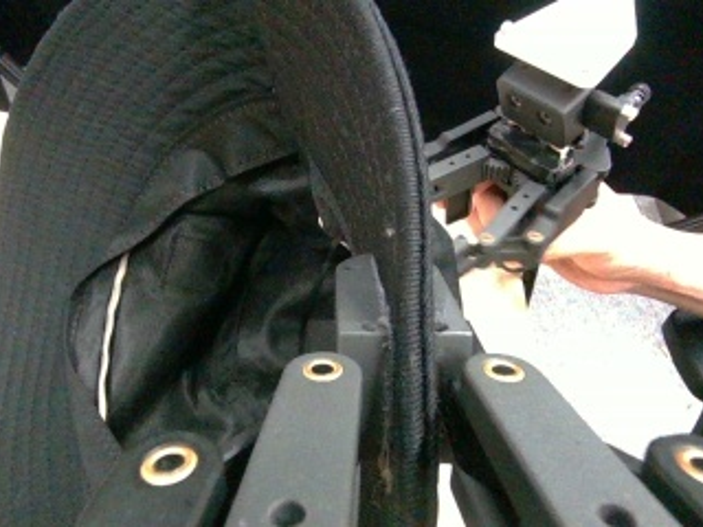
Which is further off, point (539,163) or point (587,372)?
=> Point (587,372).
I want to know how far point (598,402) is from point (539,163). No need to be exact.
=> 43 in.
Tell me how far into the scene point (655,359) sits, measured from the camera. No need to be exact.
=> 51 in.
